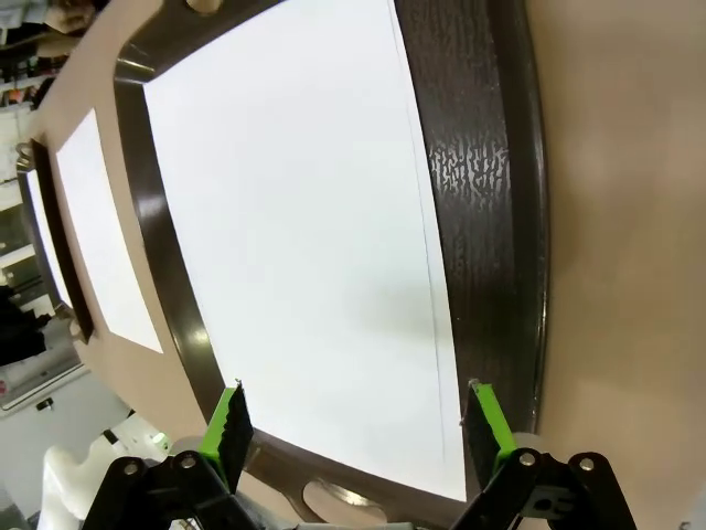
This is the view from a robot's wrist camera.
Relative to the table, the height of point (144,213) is 0.02 m.
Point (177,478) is 0.13 m above the table.
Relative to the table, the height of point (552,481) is 0.08 m.
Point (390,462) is 0.00 m above the table.
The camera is 0.15 m above the table.
